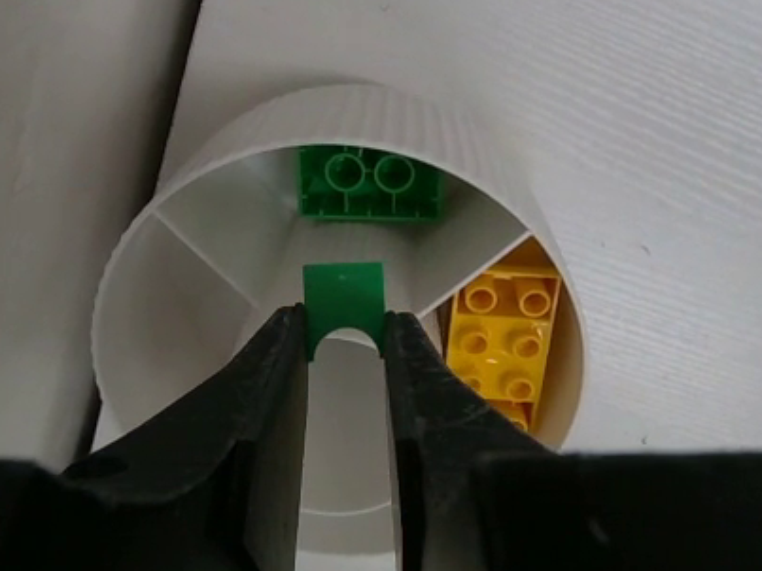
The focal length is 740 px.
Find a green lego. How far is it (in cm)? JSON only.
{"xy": [345, 184], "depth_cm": 24.3}
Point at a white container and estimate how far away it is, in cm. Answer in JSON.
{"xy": [190, 278], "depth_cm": 27.8}
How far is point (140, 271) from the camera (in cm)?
23.2
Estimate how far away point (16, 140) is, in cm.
18.3
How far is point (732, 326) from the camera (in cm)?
31.3
